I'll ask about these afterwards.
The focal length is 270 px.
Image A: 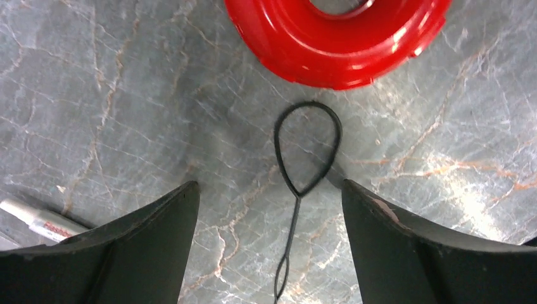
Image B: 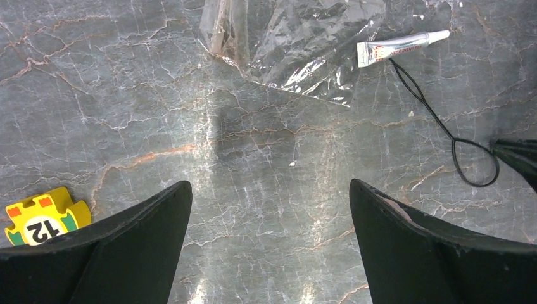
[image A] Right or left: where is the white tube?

Left.

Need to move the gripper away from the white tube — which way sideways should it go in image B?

Left.

